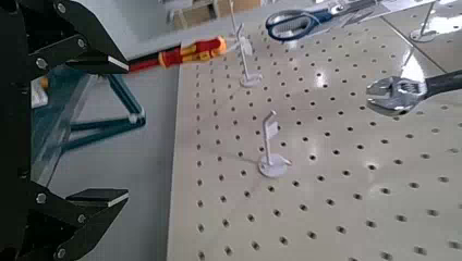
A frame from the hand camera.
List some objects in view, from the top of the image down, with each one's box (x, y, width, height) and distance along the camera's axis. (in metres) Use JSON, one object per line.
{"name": "blue handled scissors", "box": [266, 0, 112, 41], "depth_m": 0.324}
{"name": "white plastic hook", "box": [410, 2, 28, 40], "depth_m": 0.376}
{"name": "adjustable wrench", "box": [366, 70, 96, 46], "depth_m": 0.208}
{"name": "white plastic hook", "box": [258, 111, 34, 66], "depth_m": 0.289}

